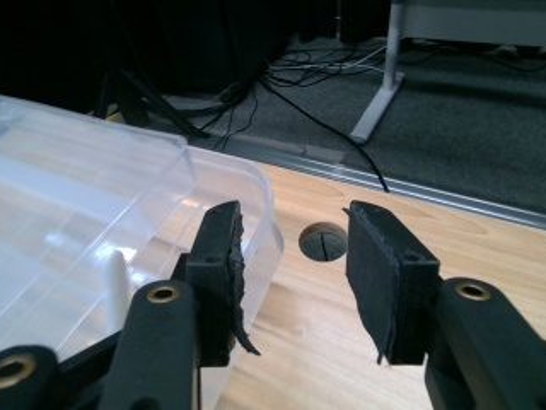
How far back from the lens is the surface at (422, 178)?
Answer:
129 cm
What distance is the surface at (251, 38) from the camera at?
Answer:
164 cm
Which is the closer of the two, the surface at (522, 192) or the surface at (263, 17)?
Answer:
the surface at (522, 192)
